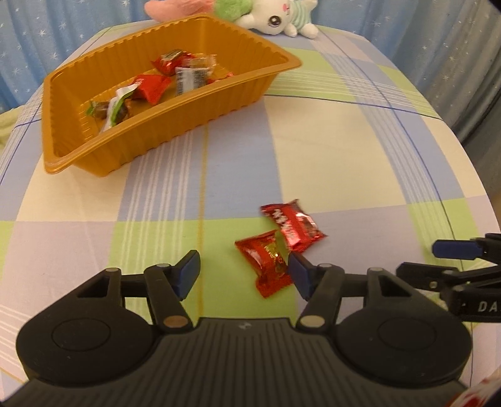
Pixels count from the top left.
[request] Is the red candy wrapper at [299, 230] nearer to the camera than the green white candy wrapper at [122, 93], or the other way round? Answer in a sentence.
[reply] That would be the red candy wrapper.
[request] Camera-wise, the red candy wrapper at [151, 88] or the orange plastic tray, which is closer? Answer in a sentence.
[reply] That would be the orange plastic tray.
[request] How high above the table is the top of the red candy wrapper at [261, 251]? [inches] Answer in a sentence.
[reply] It reaches 0.7 in.
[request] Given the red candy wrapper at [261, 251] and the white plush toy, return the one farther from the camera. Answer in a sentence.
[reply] The more distant is the white plush toy.
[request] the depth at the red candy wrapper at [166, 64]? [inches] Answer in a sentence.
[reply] It's roughly 10.5 in from the lens.
